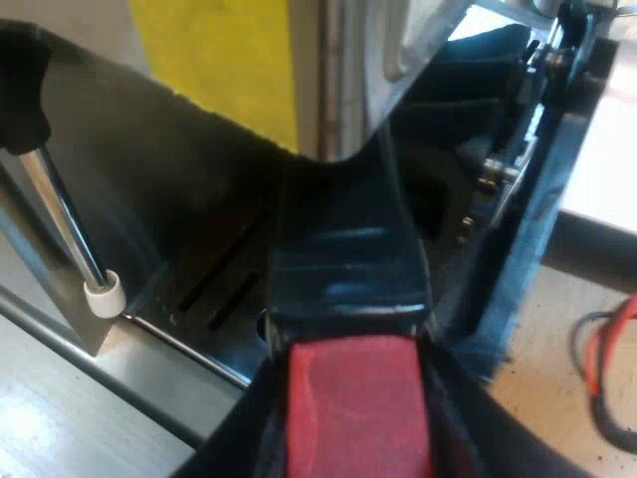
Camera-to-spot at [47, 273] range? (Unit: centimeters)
about 21.0 cm
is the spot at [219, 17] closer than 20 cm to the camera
yes
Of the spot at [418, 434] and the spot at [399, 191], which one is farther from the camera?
the spot at [399, 191]
